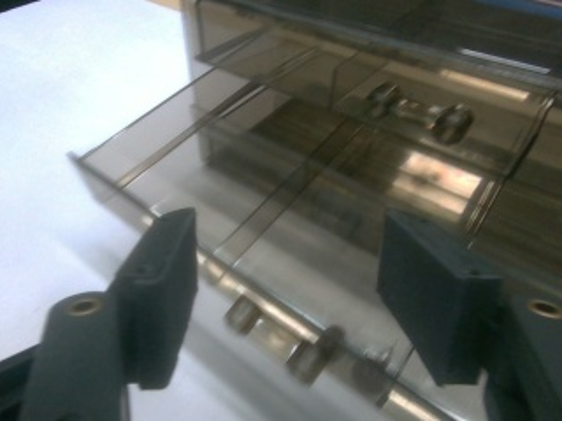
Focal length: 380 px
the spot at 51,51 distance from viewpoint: 0.358 m.
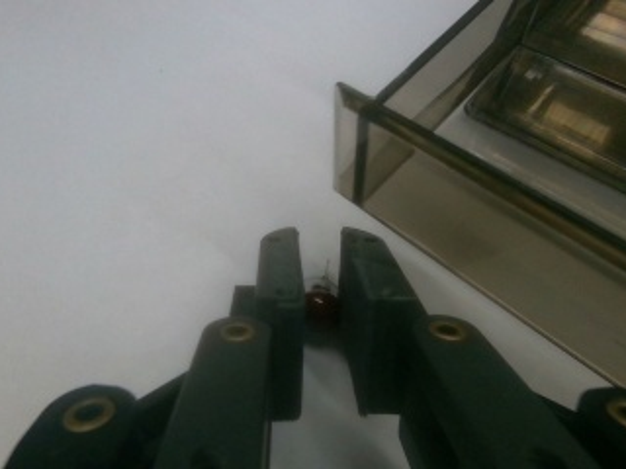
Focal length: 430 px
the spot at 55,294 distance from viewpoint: 0.114 m.
